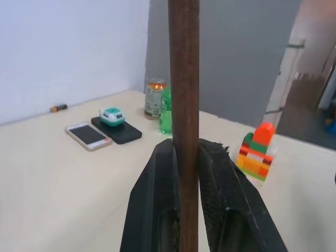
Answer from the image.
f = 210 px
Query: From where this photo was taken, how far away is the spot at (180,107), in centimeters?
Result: 8.9 centimeters
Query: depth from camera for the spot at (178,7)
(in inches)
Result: 3.1 inches
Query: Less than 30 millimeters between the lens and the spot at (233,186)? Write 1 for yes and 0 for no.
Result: 0
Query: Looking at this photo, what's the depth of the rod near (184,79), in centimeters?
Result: 8.6 centimeters
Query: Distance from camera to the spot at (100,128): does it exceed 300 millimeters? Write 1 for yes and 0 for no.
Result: 1
